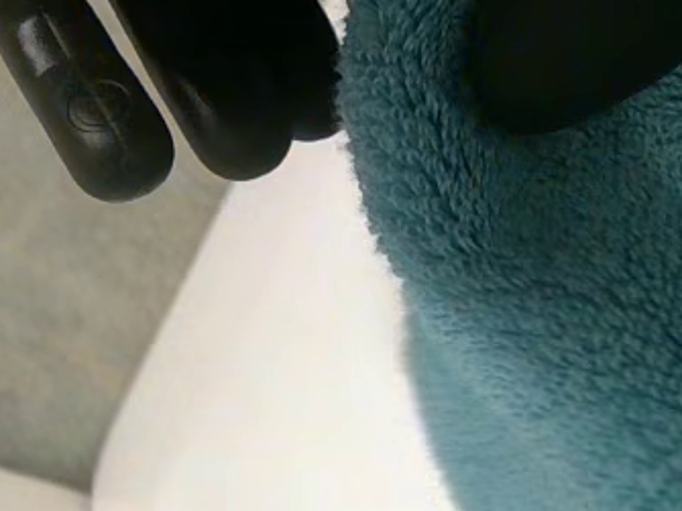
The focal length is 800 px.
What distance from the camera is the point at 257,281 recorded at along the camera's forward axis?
479mm

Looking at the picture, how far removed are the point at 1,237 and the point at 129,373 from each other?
136 millimetres

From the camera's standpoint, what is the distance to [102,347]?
23.12 inches

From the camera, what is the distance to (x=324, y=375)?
0.38 m

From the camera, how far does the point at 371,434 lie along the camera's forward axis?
0.33 m

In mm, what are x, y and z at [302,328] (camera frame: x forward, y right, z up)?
(410, -20, -37)

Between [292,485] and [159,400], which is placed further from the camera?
[159,400]

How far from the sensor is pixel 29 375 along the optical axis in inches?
22.63

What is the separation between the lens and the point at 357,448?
13.07 inches

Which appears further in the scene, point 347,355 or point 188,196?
point 188,196

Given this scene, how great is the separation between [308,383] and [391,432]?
75mm

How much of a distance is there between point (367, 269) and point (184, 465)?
172mm

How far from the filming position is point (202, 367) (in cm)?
49.9

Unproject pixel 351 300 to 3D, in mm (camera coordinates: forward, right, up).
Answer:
(380, 5, -21)

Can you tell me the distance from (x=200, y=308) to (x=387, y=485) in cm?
26.2

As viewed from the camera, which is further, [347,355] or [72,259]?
[72,259]

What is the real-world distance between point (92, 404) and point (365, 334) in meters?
0.31

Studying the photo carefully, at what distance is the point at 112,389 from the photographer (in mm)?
596

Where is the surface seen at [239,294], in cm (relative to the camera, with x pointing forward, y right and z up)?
(49.5, -6.3, -2.3)

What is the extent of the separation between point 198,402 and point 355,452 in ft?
0.57

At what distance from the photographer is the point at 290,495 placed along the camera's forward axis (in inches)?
14.13
